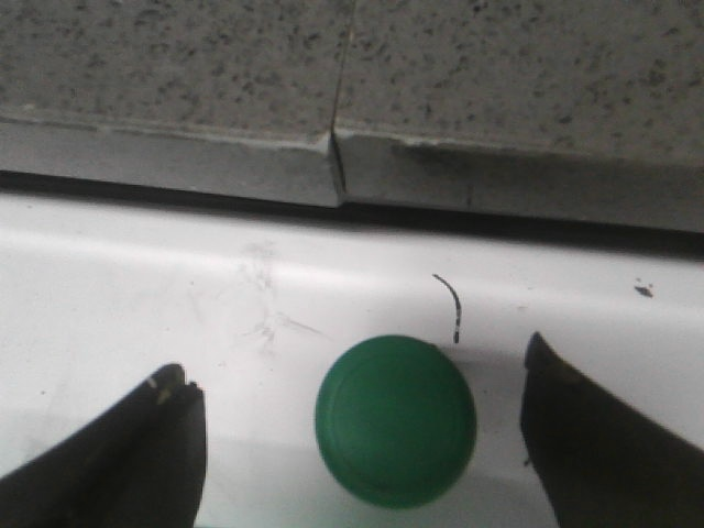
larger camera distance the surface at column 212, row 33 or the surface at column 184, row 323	surface at column 184, row 323
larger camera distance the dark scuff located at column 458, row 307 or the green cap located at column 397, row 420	dark scuff
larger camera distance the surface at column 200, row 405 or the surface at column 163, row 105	surface at column 163, row 105
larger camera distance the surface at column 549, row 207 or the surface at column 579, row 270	surface at column 579, row 270
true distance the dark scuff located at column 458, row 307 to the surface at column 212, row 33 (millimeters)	133
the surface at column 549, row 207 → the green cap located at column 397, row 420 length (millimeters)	81
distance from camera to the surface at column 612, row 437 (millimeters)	81
